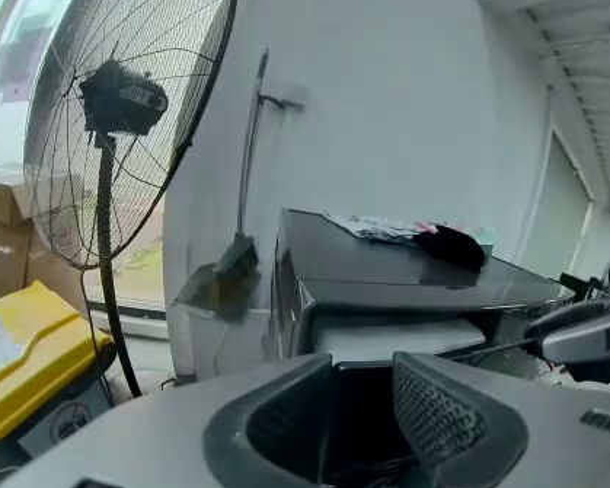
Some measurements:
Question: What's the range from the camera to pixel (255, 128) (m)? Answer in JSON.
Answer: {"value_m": 0.724}

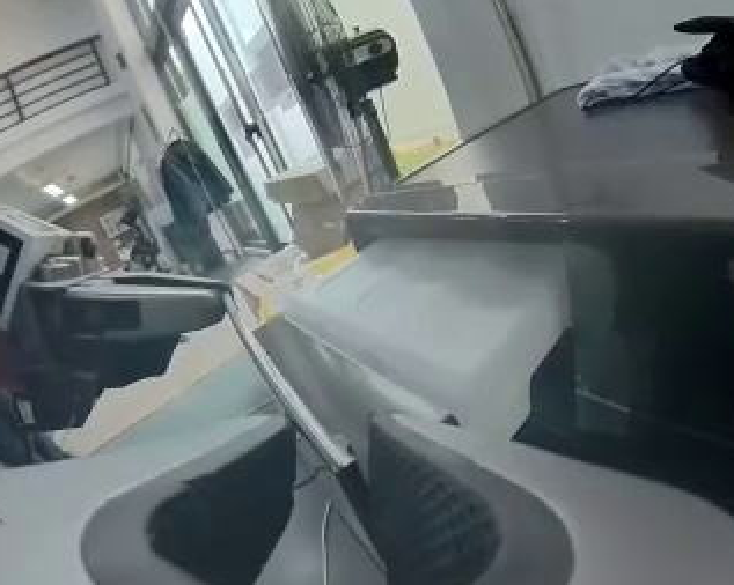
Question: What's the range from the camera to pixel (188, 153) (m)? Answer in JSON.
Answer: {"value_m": 2.766}

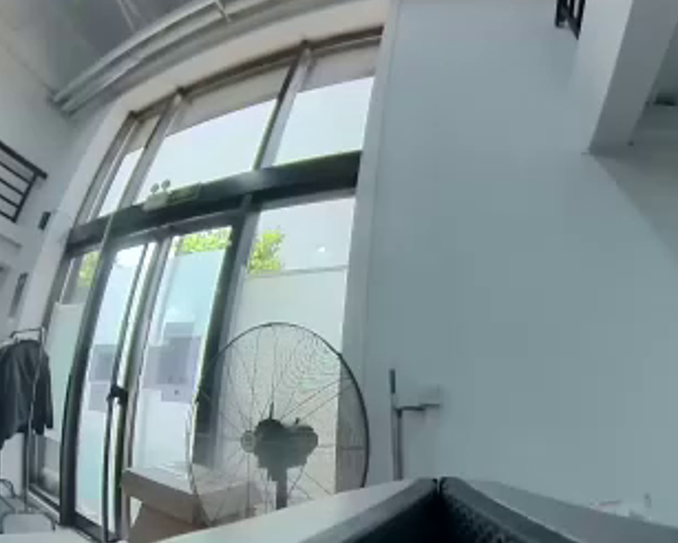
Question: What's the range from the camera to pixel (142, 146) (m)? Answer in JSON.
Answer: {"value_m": 3.630}

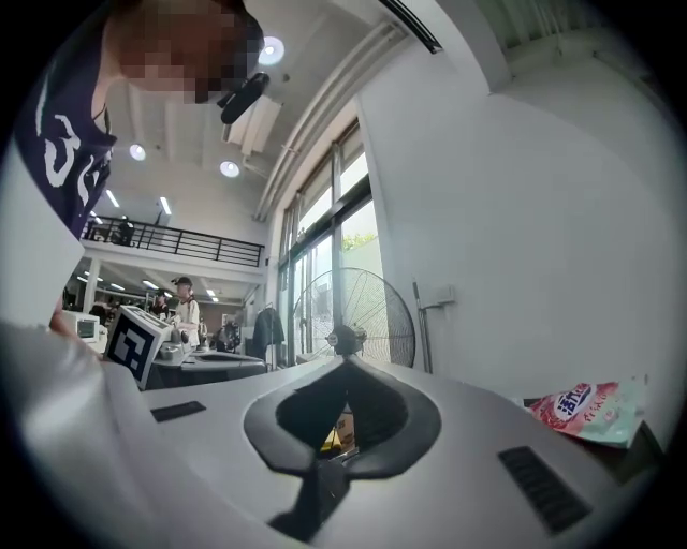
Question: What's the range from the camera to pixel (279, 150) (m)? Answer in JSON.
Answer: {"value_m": 3.361}

